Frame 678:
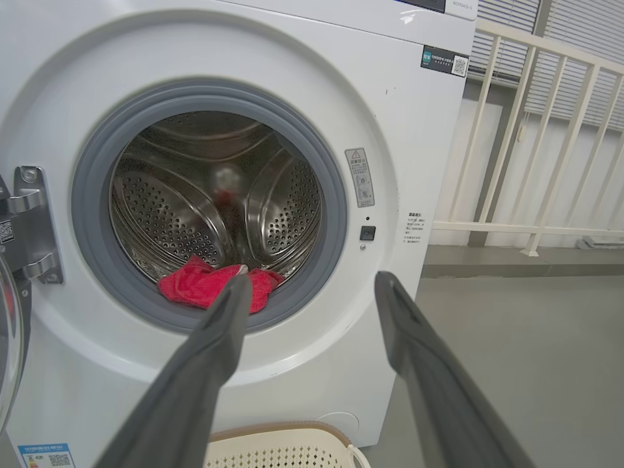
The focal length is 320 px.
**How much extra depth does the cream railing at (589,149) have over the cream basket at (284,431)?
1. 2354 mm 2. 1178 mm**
2

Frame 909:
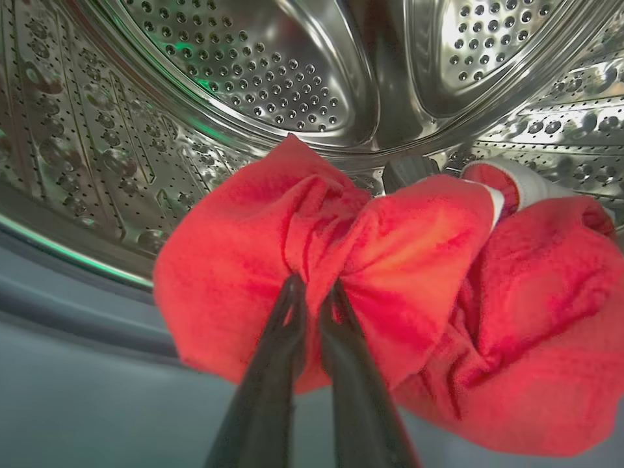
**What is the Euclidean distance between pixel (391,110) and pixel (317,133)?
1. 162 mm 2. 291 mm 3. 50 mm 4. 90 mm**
4

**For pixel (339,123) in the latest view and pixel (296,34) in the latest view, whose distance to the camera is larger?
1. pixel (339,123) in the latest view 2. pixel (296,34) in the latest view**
1

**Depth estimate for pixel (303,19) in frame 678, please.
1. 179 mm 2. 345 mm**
2

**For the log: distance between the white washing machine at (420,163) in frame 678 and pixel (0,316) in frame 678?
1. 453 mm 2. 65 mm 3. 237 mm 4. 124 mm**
1

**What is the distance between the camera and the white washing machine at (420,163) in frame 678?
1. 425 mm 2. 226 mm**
1

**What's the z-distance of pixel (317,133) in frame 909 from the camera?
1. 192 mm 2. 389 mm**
2

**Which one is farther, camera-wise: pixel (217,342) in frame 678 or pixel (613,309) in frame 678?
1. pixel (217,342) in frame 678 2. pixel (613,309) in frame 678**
2

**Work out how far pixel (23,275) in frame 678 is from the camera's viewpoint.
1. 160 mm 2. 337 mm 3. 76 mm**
2

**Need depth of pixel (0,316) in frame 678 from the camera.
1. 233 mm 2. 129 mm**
1

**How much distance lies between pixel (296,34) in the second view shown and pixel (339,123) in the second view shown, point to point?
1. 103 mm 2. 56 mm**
1

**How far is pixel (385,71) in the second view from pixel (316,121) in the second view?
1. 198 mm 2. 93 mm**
2

